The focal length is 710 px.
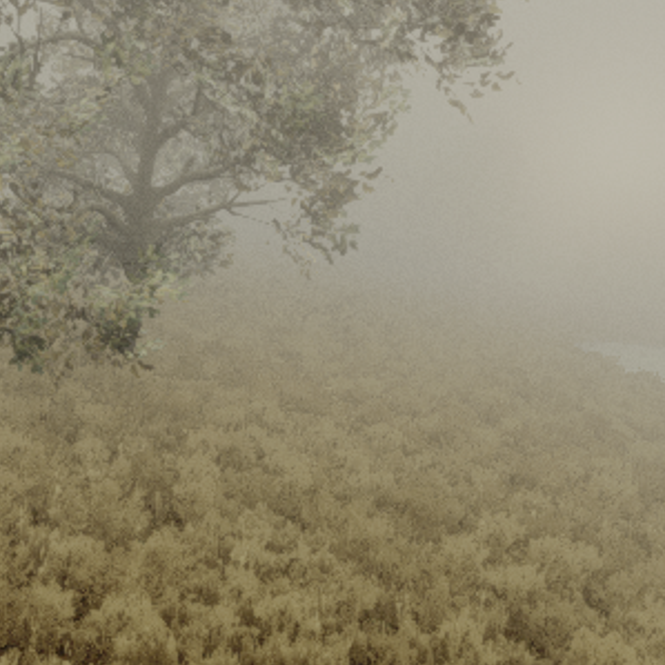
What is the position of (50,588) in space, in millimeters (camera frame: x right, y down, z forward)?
(-2297, 2056, 5826)

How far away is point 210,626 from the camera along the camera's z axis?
627 cm

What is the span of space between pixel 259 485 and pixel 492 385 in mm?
10519

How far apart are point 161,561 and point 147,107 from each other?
8681 millimetres

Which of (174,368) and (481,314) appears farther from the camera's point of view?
(481,314)

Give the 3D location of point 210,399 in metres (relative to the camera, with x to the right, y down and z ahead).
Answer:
(-2.20, 1.16, 12.71)

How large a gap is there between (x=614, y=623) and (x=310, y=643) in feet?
11.9

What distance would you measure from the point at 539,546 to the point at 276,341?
1169 centimetres

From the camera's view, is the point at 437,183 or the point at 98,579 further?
the point at 437,183

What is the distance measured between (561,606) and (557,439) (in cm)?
741

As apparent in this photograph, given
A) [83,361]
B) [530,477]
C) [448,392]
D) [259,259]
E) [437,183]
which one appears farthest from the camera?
[437,183]

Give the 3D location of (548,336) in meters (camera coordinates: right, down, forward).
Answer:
(9.38, 0.10, 31.57)

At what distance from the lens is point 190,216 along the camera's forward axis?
1353 cm

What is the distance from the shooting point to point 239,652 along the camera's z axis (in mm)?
6381

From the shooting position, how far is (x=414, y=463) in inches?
448

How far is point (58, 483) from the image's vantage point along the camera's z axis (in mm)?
8263

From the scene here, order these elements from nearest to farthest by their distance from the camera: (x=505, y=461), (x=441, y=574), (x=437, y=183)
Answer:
(x=441, y=574), (x=505, y=461), (x=437, y=183)

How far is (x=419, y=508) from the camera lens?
911 centimetres

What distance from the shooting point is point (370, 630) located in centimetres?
703

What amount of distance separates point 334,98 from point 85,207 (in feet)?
14.8

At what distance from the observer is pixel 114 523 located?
292 inches

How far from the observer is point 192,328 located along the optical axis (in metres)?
19.1
